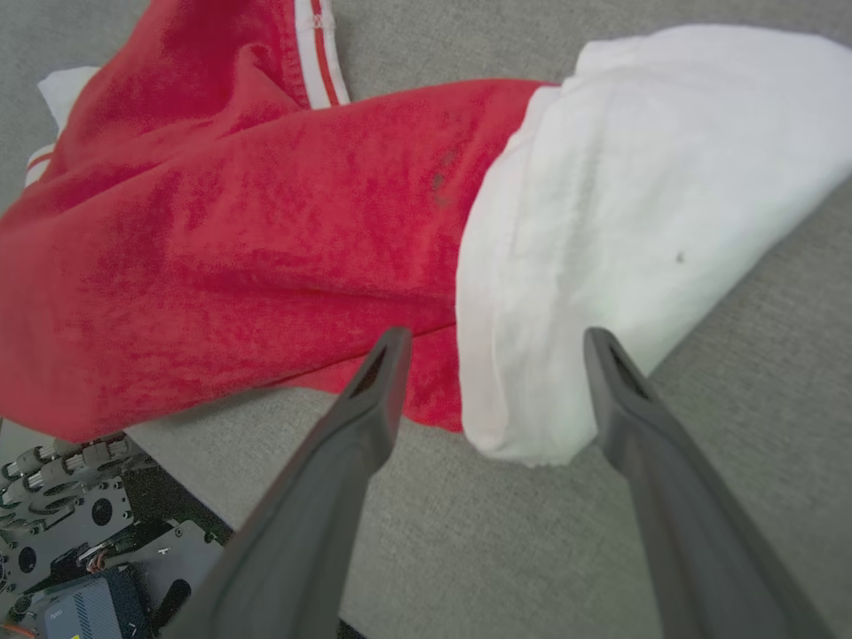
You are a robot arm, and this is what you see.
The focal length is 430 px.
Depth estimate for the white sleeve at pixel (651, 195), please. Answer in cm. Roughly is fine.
roughly 10 cm
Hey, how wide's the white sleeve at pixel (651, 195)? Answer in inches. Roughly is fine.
roughly 3 in
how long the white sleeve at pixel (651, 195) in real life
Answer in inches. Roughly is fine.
roughly 5 in
